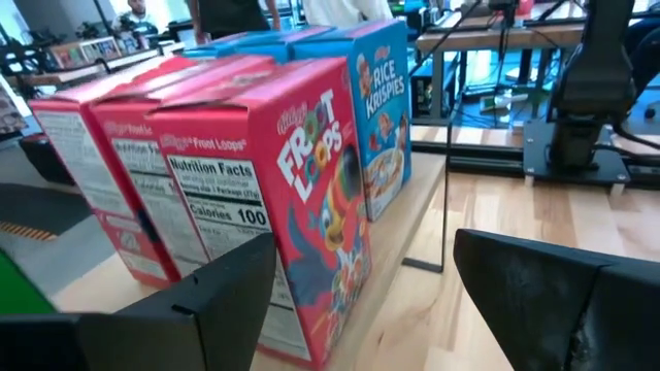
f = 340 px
What's the approach-axis offset to the red cereal box at pixel x=120, y=109 from the fingertips? Report lengths in centimeters.
2.9
In the wrist-mounted camera's picture, how far above or below the tool's aim does the red cereal box at pixel x=120, y=109 appear? Report lengths in centimeters. Positive means down.
-4.1
Give the horizontal offset in the image from the fingertips to the red cereal box at pixel x=120, y=109. Report lengths in centimeters. Use signs: + is left.
+9.0
